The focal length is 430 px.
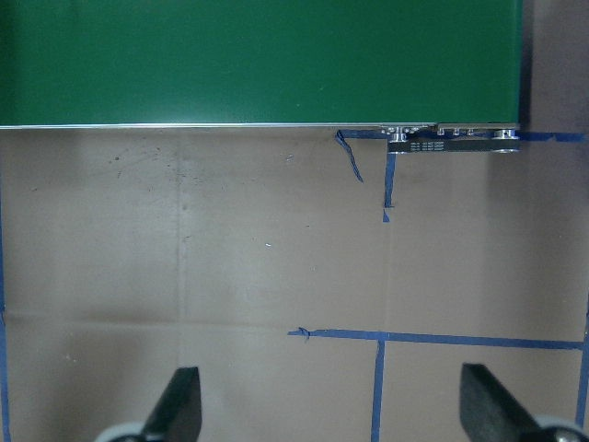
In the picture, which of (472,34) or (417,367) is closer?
(472,34)

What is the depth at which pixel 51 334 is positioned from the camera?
1.810ft

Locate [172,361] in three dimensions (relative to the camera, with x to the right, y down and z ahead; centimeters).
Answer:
(-16.2, 18.2, 54.2)

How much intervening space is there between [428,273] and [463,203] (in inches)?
3.59

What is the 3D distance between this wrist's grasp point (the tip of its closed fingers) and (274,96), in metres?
0.330

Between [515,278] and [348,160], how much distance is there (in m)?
0.240

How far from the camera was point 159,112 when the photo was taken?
441 mm

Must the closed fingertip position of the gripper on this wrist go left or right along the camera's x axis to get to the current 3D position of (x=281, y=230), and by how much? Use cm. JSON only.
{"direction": "left", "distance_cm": 3.4}

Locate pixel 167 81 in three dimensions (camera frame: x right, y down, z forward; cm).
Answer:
(-13.7, -14.1, 43.8)

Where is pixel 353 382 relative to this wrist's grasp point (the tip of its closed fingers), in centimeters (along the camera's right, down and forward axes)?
(5.6, 14.3, 36.5)

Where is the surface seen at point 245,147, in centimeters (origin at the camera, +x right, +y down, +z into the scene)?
(-6.5, -8.4, 50.8)

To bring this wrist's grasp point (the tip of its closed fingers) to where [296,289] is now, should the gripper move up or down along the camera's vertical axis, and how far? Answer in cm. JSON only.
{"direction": "down", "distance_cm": 2.7}

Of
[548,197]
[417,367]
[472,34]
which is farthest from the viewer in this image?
[417,367]

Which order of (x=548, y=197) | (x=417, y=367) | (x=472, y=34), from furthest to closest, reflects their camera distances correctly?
(x=417, y=367), (x=548, y=197), (x=472, y=34)

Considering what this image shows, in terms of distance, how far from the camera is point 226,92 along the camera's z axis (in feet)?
1.425

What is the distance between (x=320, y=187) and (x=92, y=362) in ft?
1.221

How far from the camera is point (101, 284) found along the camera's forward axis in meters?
0.540

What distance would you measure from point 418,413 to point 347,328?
5.41 inches

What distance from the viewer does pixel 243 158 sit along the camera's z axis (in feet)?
1.673

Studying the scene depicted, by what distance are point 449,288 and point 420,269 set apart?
42 millimetres

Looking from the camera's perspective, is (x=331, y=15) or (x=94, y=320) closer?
(x=331, y=15)

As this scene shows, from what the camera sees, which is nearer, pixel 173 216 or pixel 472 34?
pixel 472 34

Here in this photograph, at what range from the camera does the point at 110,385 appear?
1.811 ft

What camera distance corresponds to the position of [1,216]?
0.541m

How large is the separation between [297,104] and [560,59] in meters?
0.301

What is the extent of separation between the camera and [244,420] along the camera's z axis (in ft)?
1.776

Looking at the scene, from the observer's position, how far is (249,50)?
0.429 meters
